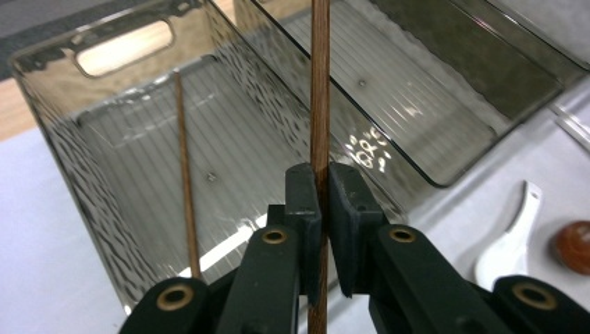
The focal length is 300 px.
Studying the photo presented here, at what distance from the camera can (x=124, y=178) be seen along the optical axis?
0.259 meters

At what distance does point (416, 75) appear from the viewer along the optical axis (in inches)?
12.99

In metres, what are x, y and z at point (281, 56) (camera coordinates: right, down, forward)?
(-0.012, -0.097, 0.263)

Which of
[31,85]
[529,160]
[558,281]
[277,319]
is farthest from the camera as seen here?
[529,160]

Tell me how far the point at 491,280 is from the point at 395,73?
0.718ft

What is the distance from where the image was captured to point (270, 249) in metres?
0.066

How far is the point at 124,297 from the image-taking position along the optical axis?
0.158 metres

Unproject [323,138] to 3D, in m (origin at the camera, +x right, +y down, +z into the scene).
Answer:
(0.008, -0.009, 0.089)

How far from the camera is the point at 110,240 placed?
186 mm

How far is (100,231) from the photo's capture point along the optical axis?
0.589 feet

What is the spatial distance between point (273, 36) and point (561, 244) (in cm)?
29.1

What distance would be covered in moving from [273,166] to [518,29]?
0.242 metres

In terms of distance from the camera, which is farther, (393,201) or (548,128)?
(548,128)

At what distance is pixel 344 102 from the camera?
0.222m

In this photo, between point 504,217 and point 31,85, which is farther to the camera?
point 504,217

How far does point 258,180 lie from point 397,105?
0.164m

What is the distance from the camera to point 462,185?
277 mm
